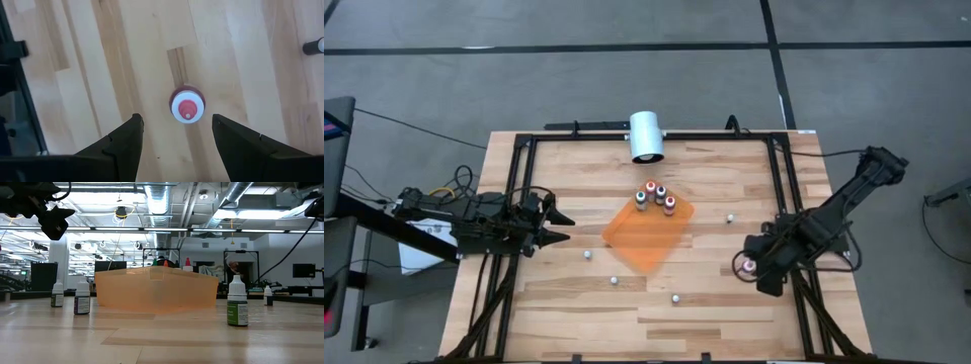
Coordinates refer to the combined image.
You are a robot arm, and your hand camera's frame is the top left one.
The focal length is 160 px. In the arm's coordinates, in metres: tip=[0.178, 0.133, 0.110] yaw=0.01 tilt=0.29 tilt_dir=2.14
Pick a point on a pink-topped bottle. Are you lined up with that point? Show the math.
Pink-topped bottle: pixel (188, 107)
Going straight down, the gripper lands at: (180, 110)
Offset right in the image: about 0.007 m
Offset up in the image: about 0.002 m
Image right, in the arm's axes = (cos(yaw), sin(yaw)) = (cos(0.01), sin(0.01)) = (1.000, 0.010)
Image up, in the arm's axes = (-sin(yaw), cos(yaw)) = (-0.010, 1.000)
Move = offset right * image right + offset up * image up = 0.007 * (1.000, 0.010) + 0.002 * (-0.010, 1.000) = (0.007, 0.002) m
Goal = tip + move = (0.178, 0.133) + (0.007, 0.002) = (0.185, 0.135) m
Distance to move = sqrt(0.007^2 + 0.002^2) = 0.007 m
Lined up (within 0.02 m)? 0.007 < 0.02, so yes
